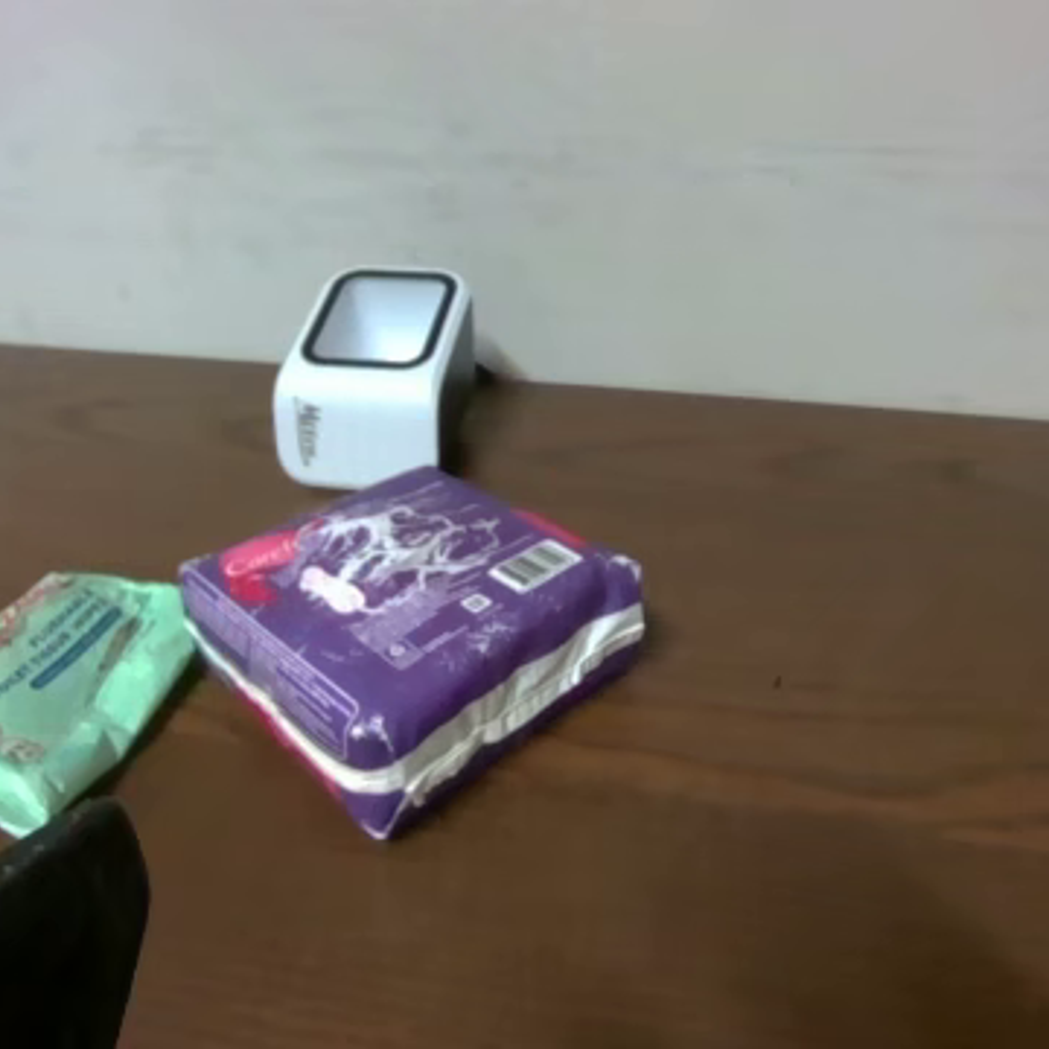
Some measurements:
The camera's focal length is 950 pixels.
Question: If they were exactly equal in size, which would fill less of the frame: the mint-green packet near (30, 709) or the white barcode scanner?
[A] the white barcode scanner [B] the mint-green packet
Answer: [A]

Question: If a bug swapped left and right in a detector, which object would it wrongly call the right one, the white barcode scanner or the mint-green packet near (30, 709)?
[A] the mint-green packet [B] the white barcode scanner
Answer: [A]

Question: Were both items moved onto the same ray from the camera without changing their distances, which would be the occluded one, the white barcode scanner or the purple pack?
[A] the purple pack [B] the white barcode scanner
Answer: [B]

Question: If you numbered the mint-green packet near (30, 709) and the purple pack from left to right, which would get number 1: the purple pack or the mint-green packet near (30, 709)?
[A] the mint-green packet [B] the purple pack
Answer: [A]

